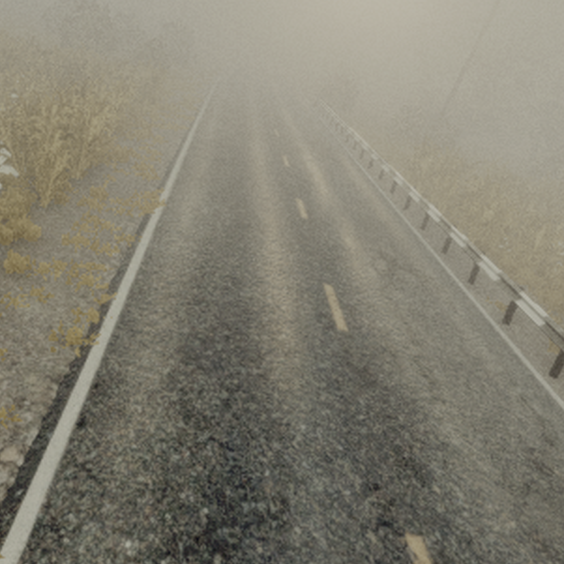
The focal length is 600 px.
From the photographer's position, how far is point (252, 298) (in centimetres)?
1054

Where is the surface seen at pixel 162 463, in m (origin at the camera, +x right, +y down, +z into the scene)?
(-1.27, 1.78, 6.47)

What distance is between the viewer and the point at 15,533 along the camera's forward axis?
17.1 feet

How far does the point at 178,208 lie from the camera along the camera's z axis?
13.8 meters

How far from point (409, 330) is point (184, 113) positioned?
1878cm

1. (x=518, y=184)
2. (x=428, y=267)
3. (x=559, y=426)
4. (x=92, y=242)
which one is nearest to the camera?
(x=559, y=426)

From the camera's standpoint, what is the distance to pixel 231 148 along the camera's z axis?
21330 millimetres

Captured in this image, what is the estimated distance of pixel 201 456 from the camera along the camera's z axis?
6760 mm

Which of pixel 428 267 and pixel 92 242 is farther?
pixel 428 267

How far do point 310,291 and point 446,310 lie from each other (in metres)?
3.21

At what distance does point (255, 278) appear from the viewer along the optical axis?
1137 cm

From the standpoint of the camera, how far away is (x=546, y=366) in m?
12.8

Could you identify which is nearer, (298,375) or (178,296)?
(298,375)

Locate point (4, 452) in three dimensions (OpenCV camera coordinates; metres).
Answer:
(-2.78, 1.67, 6.04)

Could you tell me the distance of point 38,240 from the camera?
1036 centimetres

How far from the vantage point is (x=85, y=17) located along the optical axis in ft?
113

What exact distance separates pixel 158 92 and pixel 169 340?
67.9ft

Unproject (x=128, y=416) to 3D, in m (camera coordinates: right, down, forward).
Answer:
(-1.75, 1.45, 6.92)

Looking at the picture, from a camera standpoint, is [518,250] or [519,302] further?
[518,250]

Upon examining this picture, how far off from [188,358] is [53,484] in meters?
2.80

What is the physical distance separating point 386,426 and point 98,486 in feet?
12.9

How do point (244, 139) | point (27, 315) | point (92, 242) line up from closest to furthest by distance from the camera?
point (27, 315), point (92, 242), point (244, 139)
